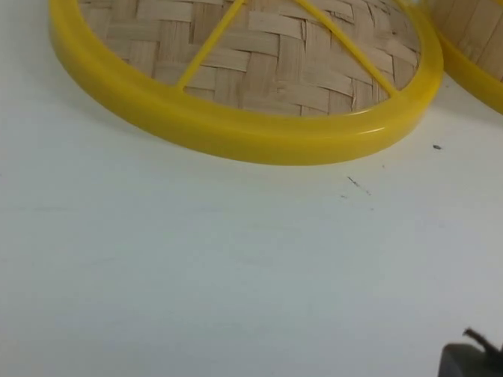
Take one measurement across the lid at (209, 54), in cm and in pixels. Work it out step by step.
Real size: about 21.0 cm
Edges: (58, 54), (440, 54)
Apparent size = 440 - 58 = 382 px
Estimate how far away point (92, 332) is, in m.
0.235
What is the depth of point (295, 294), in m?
0.263
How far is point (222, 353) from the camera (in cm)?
23.8
